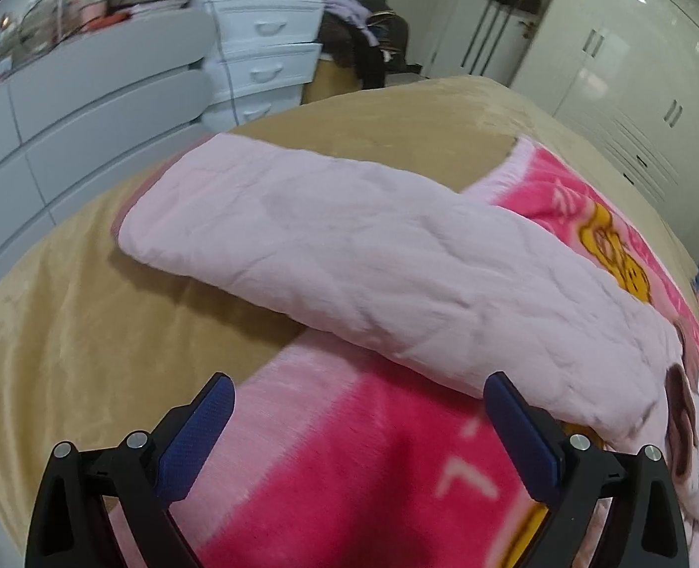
1. Of the spot at (487, 521) and the spot at (475, 143), which one is farther from the camera? Return JSON.
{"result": "spot at (475, 143)"}
2. Can you estimate how far the spot at (175, 351) is from the spot at (438, 387) in centimetres? Return JSON.
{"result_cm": 15}
3. What distance is there between the spot at (162, 367) and the spot at (605, 223) in centimetres? Return JSON.
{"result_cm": 60}
4. Work out how far the spot at (162, 367) is from the camera's viewpoint. I need it in centimetres. Return JSON.
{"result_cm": 15}
5. distance from camera to the spot at (358, 99) in centimetres? Return JSON.
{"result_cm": 45}
6. Distance, the spot at (487, 521) to the spot at (358, 99) in centimetres? Return JSON.
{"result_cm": 55}
7. For this image, is the spot at (605, 223) less than 21 centimeters away from the camera? Return JSON.
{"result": false}
8. Please tell me the depth of the spot at (438, 387) as seen from the camera. I need it in centimetres. Return JSON.
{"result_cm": 16}
